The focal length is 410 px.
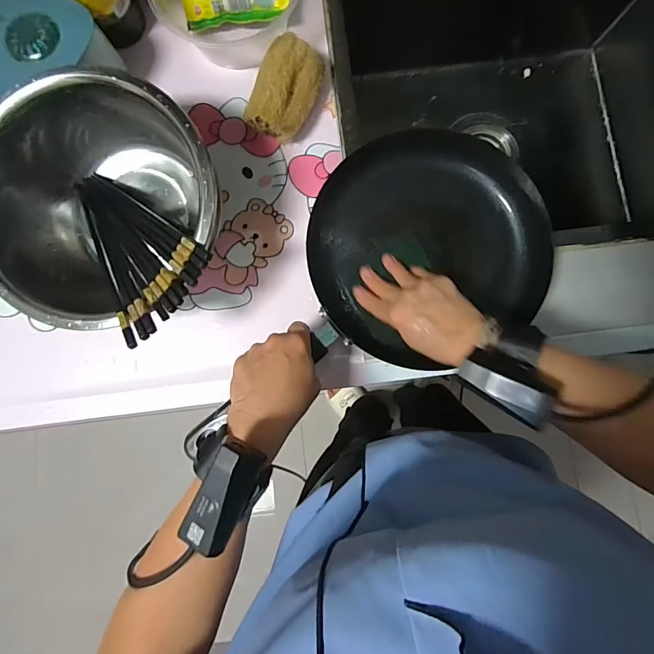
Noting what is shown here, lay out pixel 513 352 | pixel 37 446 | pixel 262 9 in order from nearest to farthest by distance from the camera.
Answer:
1. pixel 513 352
2. pixel 262 9
3. pixel 37 446

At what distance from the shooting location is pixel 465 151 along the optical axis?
0.415 m

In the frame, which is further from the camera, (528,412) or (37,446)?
(37,446)

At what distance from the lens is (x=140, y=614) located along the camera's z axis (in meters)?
0.311

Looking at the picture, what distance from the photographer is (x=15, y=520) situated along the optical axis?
1.272 metres

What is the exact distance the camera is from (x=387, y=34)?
24.54 inches

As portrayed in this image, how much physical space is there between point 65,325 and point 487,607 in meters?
0.372

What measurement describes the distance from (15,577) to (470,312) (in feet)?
5.038

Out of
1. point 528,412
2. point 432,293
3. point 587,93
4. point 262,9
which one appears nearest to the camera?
point 528,412

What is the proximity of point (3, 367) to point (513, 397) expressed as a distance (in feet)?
4.384

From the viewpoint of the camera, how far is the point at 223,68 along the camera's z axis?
0.482 metres

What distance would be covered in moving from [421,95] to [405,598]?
0.702 meters

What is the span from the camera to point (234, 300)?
467 mm

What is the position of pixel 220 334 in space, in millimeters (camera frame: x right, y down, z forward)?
(-122, 4, 474)

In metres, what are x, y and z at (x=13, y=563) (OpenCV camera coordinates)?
(-0.892, 0.657, 1.277)

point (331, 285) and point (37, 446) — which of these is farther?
point (37, 446)

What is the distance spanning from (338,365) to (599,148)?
1.928ft

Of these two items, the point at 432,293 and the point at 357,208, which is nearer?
the point at 432,293

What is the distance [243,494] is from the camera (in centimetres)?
30.0

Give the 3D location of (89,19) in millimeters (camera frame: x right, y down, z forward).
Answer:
(-244, -318, 386)

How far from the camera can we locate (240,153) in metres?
0.465

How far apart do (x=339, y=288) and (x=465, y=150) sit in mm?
202

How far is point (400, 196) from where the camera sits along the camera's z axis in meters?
0.439
